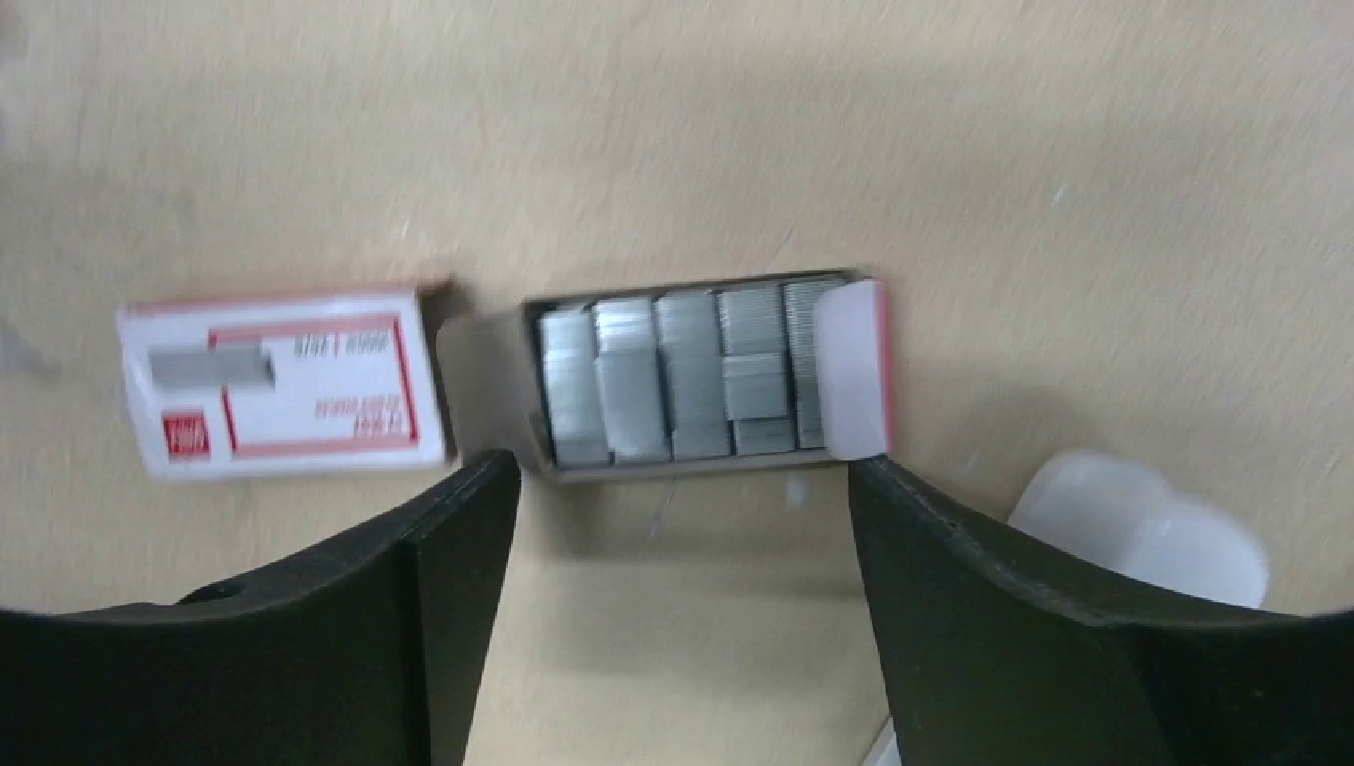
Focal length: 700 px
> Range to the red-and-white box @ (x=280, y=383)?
roughly 0.143 metres
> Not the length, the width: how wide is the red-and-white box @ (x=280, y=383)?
roughly 0.037 metres
